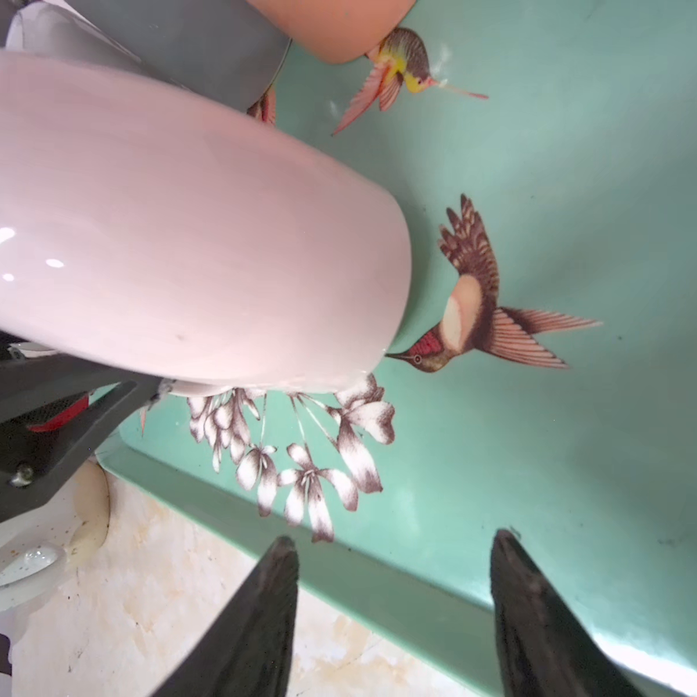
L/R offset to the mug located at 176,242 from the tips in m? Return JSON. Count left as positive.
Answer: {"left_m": 0.050}
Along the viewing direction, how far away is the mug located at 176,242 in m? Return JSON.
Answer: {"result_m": 0.089}
